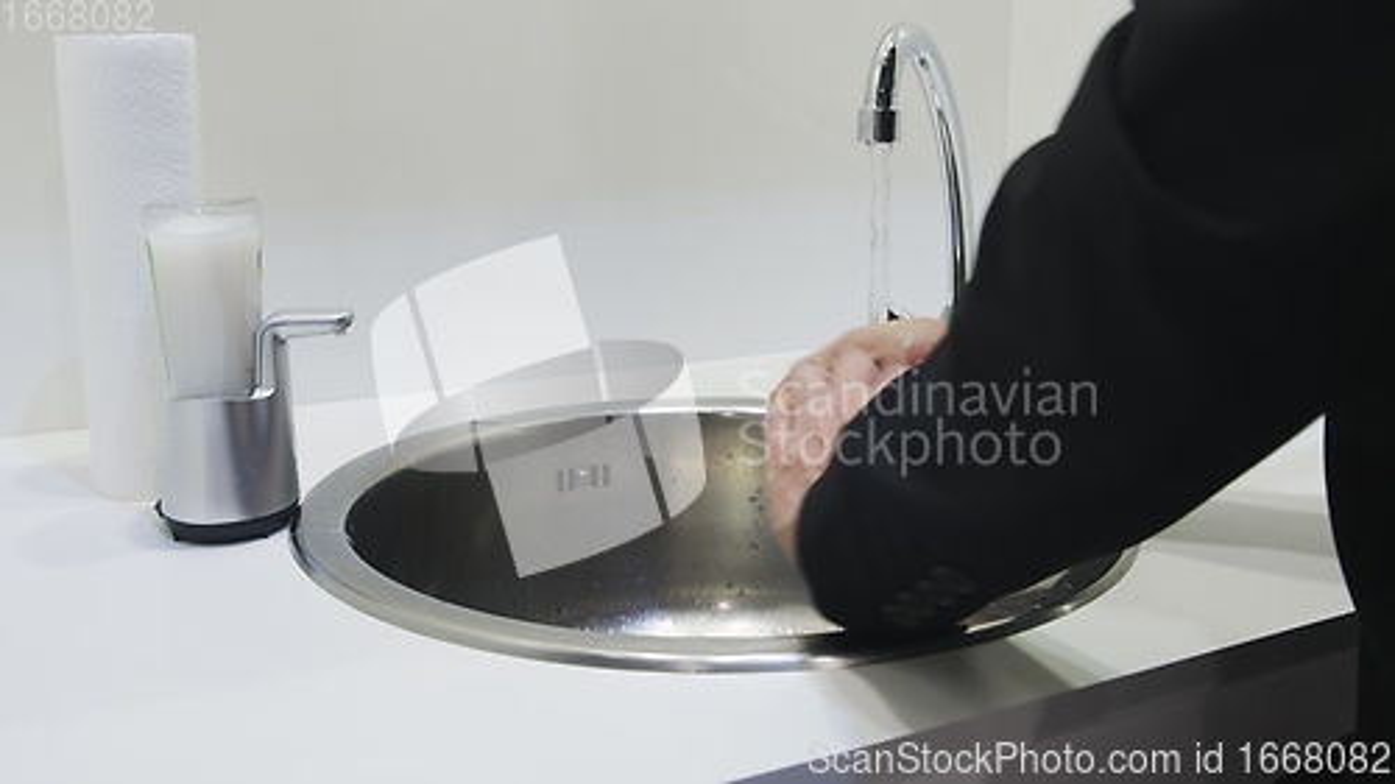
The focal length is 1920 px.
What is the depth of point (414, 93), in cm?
119.2
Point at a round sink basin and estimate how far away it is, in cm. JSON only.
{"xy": [601, 551], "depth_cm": 120.1}
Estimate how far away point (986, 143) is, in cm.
146.4
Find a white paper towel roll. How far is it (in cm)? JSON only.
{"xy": [107, 230], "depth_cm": 100.2}
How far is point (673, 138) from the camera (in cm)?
129.0
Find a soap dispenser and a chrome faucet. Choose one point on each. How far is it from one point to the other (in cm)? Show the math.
Soap dispenser: pixel (224, 375), depth ≈ 96.5 cm
Chrome faucet: pixel (944, 132), depth ≈ 112.5 cm
Offset in the image plane ≈ 40.8 cm
Depth offset = 112.5 - 96.5 = 16.0 cm
Distance = √(offset in the image plane² + depth offset²) = √(40.8² + 16.0²) = 43.8 cm
